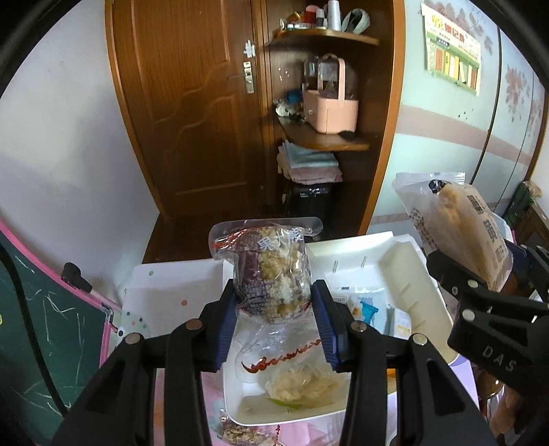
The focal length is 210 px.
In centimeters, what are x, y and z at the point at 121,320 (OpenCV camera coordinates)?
(-30.5, 17.8, 31.8)

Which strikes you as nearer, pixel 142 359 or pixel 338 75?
pixel 142 359

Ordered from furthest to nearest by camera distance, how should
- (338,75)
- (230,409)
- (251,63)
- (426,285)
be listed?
(251,63)
(338,75)
(426,285)
(230,409)

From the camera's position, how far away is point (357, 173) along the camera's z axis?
2.786ft

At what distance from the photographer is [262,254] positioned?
10.3cm

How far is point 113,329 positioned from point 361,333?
678 millimetres

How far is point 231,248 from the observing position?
11.1cm

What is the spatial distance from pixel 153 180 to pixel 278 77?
1071 mm

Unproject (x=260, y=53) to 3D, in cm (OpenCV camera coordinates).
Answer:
(-6.4, -95.5, 82.0)

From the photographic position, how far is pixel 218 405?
22.7 centimetres

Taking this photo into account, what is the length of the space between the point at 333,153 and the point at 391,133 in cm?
48.4

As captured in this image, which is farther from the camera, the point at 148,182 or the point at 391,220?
the point at 148,182

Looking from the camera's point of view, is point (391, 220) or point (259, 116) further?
point (259, 116)

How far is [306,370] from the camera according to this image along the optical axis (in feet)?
0.713

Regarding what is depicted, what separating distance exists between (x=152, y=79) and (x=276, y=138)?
2.843 feet

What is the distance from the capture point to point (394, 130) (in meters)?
0.584

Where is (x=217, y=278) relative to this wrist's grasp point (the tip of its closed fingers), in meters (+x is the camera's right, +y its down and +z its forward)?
(-0.107, 0.053, 0.257)

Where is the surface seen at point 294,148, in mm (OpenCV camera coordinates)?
(123, -474, 1113)

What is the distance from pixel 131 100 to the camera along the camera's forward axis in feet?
2.848

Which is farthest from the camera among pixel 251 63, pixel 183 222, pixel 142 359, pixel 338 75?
pixel 183 222

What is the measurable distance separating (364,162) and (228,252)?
0.821m

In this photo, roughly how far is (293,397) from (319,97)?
87.3cm

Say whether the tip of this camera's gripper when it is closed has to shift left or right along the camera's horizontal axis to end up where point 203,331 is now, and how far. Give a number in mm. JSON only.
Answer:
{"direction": "left", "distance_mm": 27}

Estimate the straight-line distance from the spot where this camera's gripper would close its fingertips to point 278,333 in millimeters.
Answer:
30

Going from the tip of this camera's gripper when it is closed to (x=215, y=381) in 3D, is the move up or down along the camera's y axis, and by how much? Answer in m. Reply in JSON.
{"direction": "down", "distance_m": 0.193}

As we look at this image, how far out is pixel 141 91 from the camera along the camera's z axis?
85.2 centimetres

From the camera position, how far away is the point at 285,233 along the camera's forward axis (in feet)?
0.359
